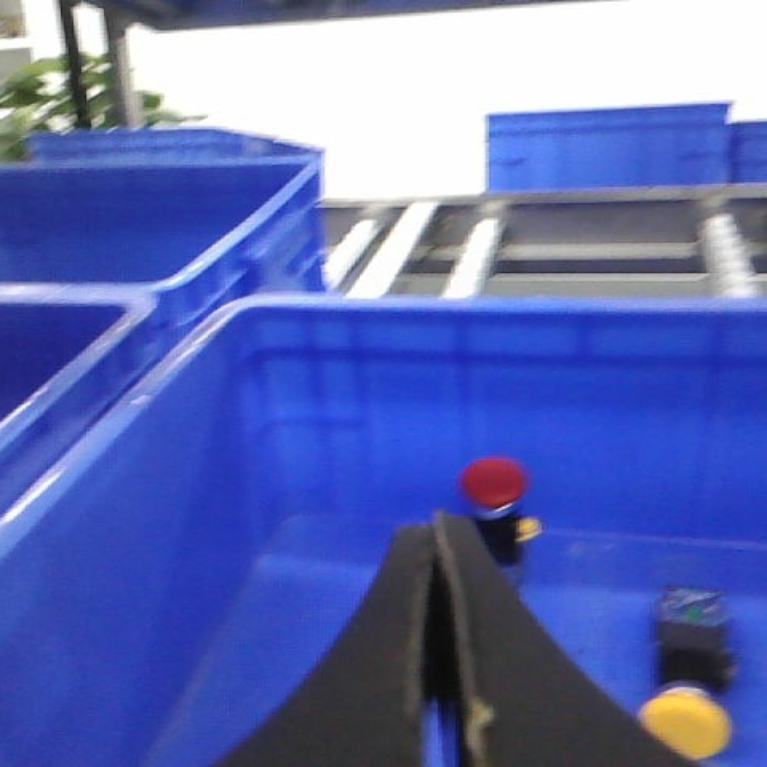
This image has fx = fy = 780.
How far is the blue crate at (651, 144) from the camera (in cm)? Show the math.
True size ≈ 35.7 cm
Edge pixels: (490, 152), (728, 143)
Size in the image = √((728 − 490)² + (152 − 143)²) = 238 px
Distance from the camera = focal length × true size / size in the image = 780 × 35.7 / 238 = 117.0 cm
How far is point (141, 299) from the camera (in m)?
0.468
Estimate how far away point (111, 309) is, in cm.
47.0
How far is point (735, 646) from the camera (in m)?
0.407
